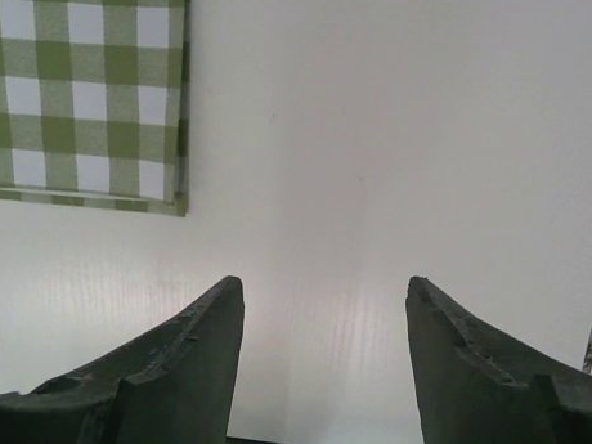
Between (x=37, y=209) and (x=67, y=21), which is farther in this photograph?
(x=37, y=209)

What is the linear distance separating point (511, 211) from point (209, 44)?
0.23m

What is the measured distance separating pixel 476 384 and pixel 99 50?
34.3 cm

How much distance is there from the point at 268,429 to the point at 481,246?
21.7 cm

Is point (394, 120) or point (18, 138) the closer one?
point (394, 120)

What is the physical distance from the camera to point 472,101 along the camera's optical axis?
32.1 cm

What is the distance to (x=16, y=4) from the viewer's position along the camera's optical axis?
13.71 inches

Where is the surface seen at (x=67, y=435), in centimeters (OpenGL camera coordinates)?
(-2.2, -2.0, -4.9)

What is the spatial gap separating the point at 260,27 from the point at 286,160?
0.286 ft

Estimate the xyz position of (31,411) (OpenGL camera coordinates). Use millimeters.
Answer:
(-23, -16, -44)

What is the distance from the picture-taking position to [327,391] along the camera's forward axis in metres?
0.38

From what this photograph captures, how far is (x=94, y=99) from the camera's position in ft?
1.17

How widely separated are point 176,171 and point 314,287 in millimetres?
127

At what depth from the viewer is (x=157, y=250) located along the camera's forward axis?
0.37 m

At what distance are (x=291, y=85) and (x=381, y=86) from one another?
0.06m

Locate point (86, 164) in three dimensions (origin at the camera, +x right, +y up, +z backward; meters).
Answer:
(-0.148, 0.041, -0.366)

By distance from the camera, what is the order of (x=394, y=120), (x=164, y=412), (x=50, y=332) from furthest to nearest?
(x=50, y=332), (x=394, y=120), (x=164, y=412)

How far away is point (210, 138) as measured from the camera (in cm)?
35.0

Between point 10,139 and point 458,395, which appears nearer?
point 458,395

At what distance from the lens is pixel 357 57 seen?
325 mm

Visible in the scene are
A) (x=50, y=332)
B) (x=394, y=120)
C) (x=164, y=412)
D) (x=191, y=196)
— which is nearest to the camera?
(x=164, y=412)

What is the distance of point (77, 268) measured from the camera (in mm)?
387

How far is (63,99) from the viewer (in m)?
0.36
